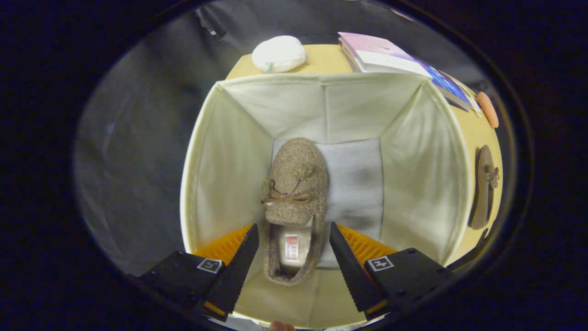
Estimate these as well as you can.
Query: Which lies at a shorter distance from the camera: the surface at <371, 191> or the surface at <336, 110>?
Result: The surface at <336, 110>
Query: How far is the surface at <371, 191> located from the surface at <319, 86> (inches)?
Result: 7.1 in
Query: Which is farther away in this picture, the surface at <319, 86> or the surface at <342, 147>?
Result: The surface at <342, 147>
